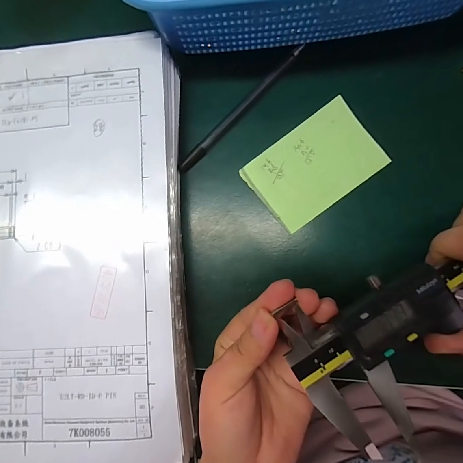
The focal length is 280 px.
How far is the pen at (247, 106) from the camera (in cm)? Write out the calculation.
Edges: (304, 44), (180, 171)
Actual span parallel to the image plane ≈ 14.6 cm
Apparent span = √((304 - 180)² + (171 - 44)²) = 177 px
Distance from the camera = focal length × actual span / apparent span = 280 × 14.6 / 177 = 23.1 cm
